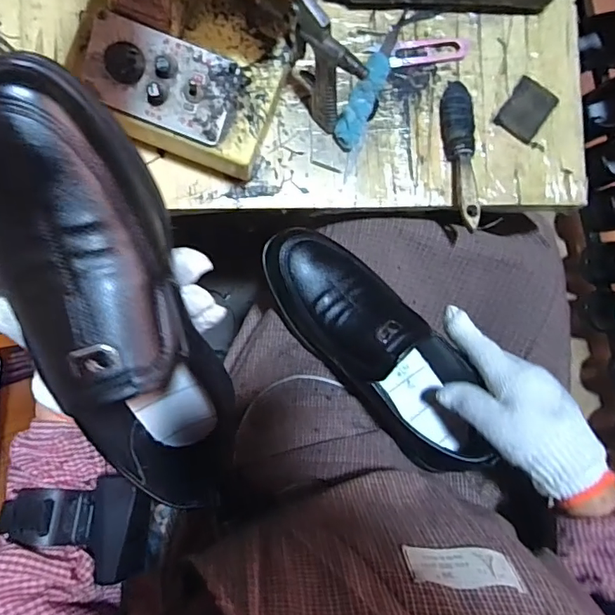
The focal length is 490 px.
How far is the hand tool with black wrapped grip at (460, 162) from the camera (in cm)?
47.0
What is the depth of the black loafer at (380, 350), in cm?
43.3
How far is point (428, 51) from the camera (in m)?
0.47
